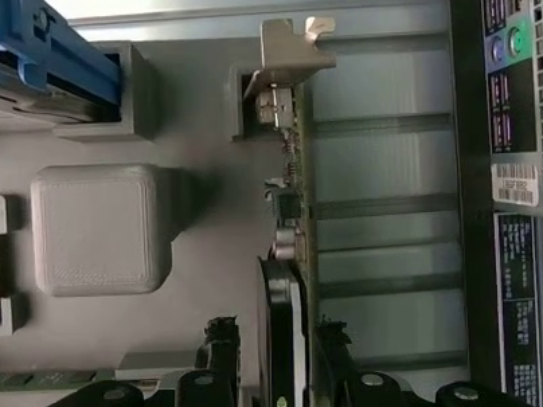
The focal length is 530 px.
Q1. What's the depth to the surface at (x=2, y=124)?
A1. ~207 millimeters.

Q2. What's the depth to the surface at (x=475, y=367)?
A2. ~256 millimeters.

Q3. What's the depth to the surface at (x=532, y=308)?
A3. ~253 millimeters.

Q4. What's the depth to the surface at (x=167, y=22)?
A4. ~253 millimeters.

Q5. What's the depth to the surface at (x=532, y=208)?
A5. ~217 millimeters.

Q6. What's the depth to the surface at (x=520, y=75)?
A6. ~216 millimeters.

